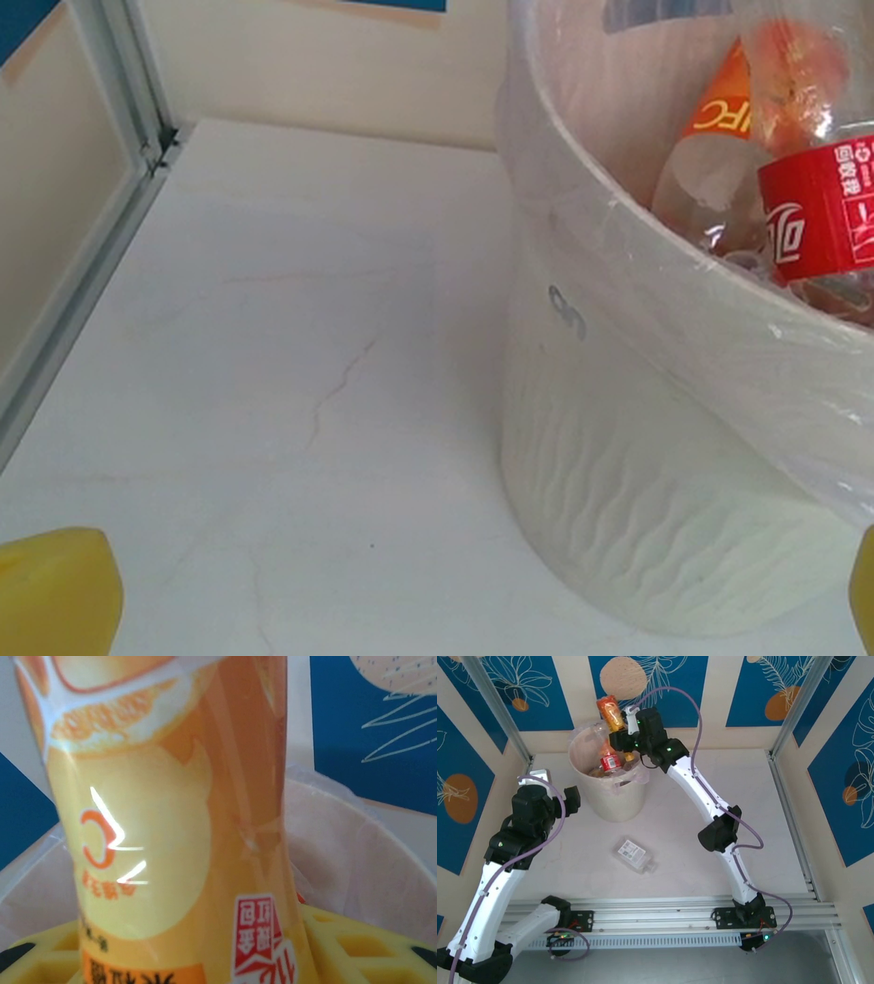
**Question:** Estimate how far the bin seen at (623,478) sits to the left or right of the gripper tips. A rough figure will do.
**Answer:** right by 6 cm

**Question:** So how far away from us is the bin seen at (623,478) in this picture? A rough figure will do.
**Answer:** about 29 cm

